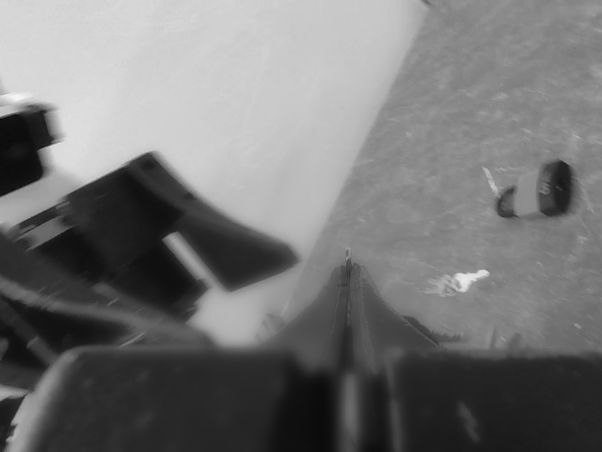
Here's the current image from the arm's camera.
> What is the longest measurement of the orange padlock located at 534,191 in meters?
0.070 meters
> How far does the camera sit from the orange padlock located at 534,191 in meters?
0.346 meters
